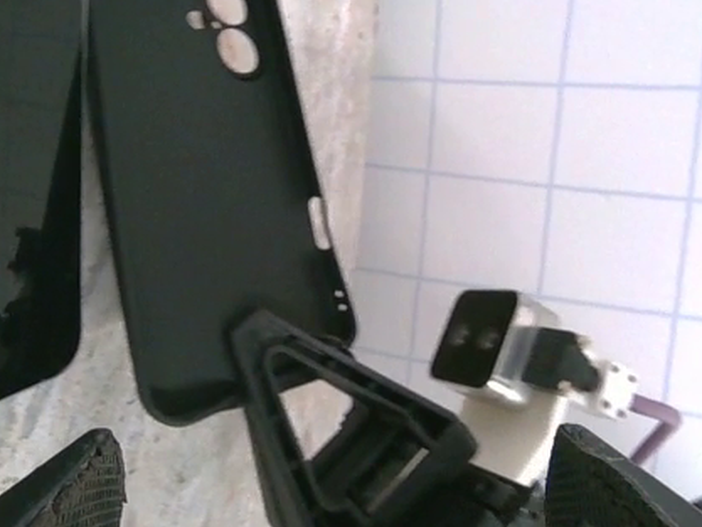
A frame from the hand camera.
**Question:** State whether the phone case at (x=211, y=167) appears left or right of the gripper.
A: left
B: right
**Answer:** A: left

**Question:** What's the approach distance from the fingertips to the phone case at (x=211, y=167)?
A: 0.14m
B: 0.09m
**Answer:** A: 0.14m

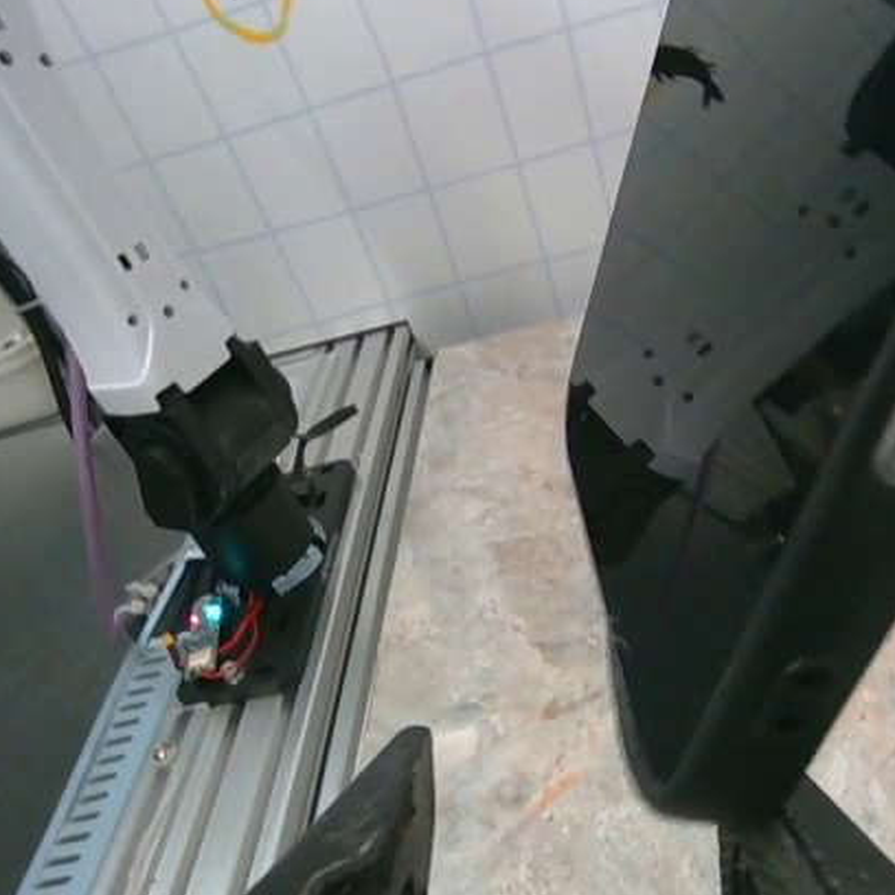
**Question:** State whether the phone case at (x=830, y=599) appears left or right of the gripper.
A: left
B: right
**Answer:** B: right

